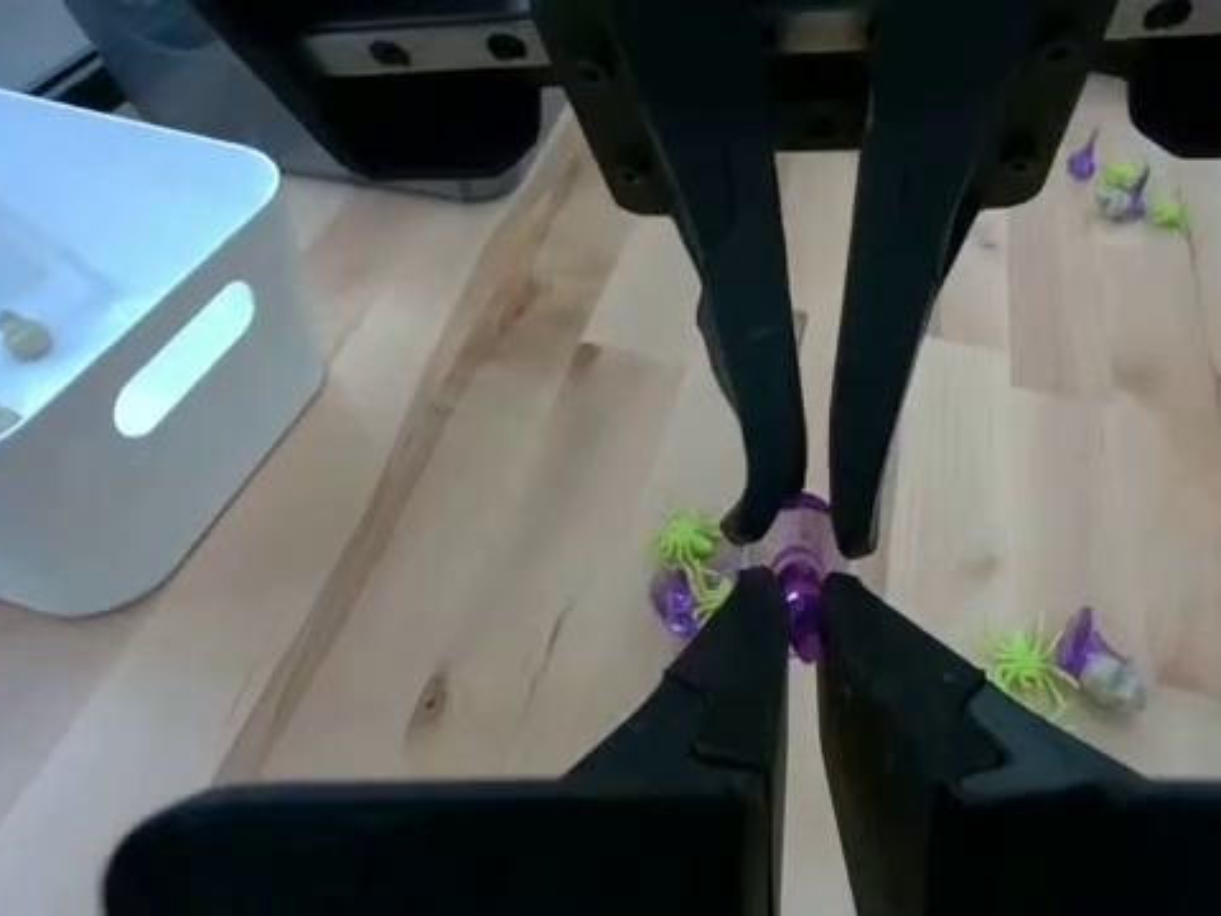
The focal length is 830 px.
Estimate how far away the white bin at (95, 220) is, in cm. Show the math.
True size ~ 15.6 cm
Edge pixels: (114, 118), (114, 606)
Size in the image = 606 - 118 = 488 px
Distance from the camera = focal length * true size / size in the image = 830 * 15.6 / 488 = 26.5 cm
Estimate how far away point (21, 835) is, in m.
0.21
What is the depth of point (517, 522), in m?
0.28
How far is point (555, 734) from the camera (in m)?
0.23
